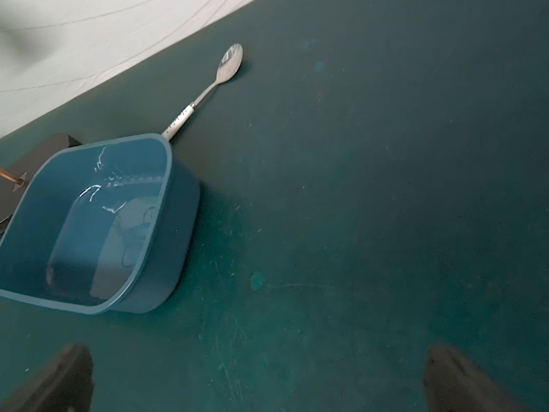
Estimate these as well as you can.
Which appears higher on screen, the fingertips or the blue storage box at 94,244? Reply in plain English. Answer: In the picture, the blue storage box at 94,244 appears higher than the fingertips.
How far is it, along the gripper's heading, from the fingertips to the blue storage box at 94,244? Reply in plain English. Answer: In the pointing direction, the distance still to close between the jaws and the blue storage box is 278mm.
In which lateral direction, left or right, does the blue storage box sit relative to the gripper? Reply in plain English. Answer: To reach the blue storage box, the hand has to go left.
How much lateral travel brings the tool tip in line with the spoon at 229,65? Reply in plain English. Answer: The side-to-side move that centers the gripper on the spoon at 229,65 is 26mm to the left.
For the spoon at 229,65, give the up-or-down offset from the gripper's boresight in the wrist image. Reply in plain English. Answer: On the wrist cam picture, the spoon at 229,65 is away from where the fingers aim, vertically, by 2mm up.
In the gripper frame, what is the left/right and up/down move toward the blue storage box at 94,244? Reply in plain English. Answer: The sideways and vertical offset from the gripper's axis to the blue storage box at 94,244 is 188mm to the left and 175mm down.
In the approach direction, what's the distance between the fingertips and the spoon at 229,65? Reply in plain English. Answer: The along-axis distance from the fingertips to the spoon at 229,65 works out to 392mm.
